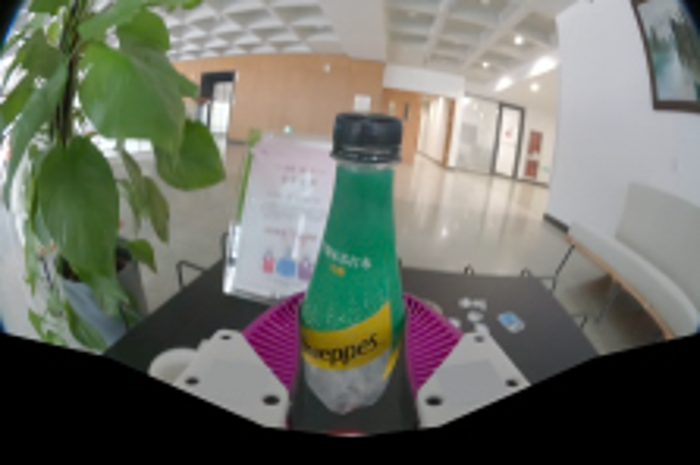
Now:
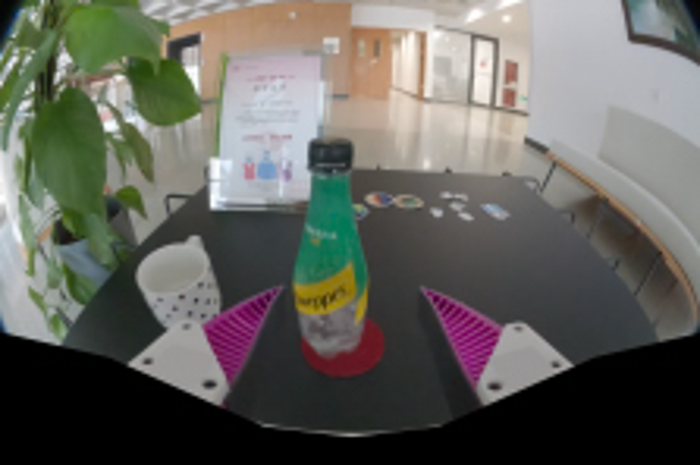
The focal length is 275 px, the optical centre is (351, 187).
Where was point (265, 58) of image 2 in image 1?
[296, 145]
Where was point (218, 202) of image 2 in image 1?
[233, 288]
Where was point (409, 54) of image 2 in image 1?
[437, 120]
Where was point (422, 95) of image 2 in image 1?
[446, 163]
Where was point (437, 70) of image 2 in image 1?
[463, 138]
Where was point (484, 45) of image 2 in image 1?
[511, 114]
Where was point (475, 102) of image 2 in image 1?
[497, 172]
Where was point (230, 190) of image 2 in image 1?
[247, 279]
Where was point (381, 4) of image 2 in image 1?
[414, 67]
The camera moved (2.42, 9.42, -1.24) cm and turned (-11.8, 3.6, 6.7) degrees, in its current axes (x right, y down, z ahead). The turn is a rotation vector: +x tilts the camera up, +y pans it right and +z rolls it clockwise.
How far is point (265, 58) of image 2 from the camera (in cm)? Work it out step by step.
In image 1: (296, 145)
Lens distortion: too large to triangulate
Depth by eye ≈ 49.9 cm
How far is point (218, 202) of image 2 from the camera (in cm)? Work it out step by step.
In image 1: (233, 288)
Lens distortion: too large to triangulate
Depth by eye ≈ 51.5 cm
